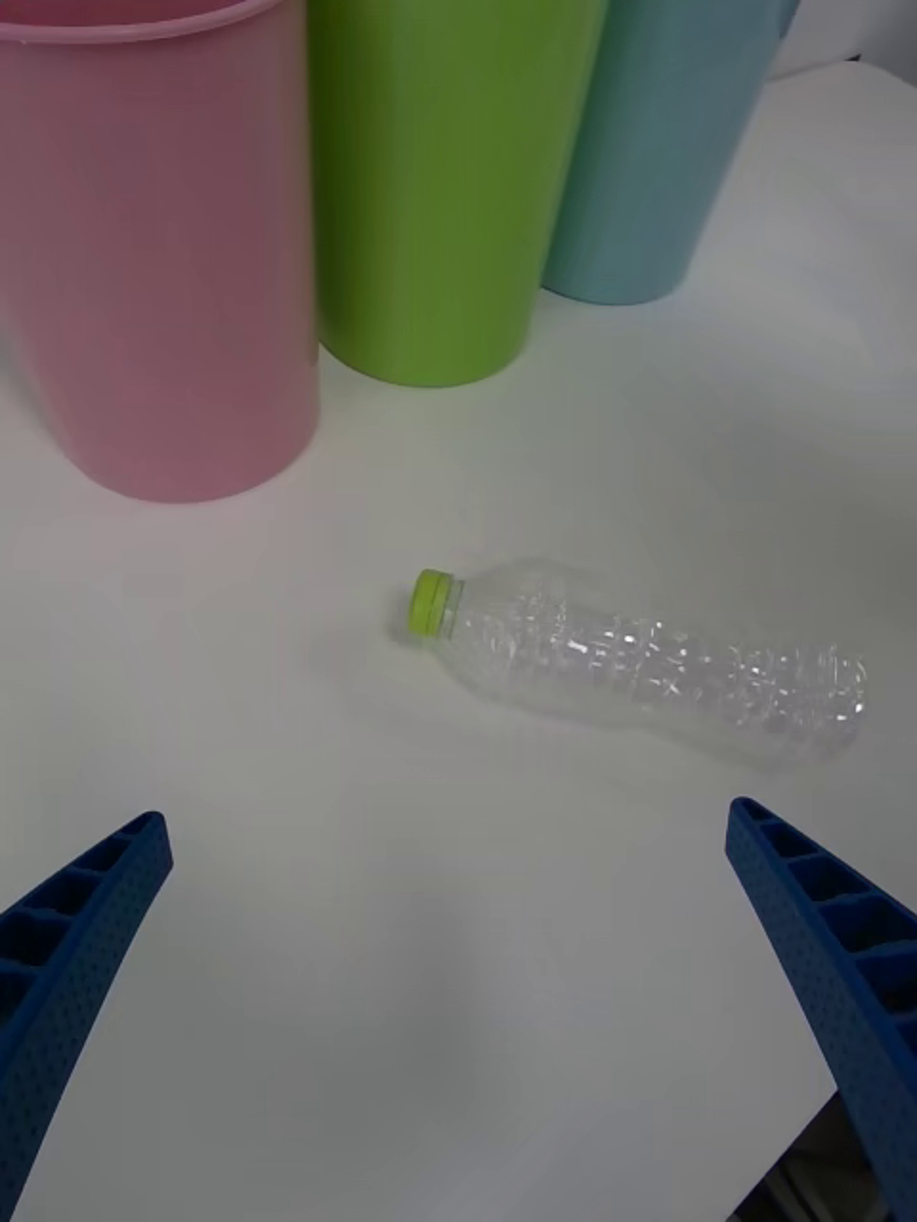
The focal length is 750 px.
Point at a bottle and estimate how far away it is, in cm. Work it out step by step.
Location: (533, 634)
Edge pixels: (413, 599), (857, 728)
Size in the image = sqrt((857 - 413)^2 + (728 - 599)^2) = 462 px
True size ≈ 22.7 cm
Distance = focal length * true size / size in the image = 750 * 22.7 / 462 = 36.9 cm
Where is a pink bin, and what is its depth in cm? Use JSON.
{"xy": [157, 231], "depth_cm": 27.8}
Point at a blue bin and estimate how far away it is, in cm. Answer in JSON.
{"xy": [667, 107], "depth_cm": 42.4}
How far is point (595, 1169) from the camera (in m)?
0.260
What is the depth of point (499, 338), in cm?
46.5
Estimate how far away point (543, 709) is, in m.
0.362
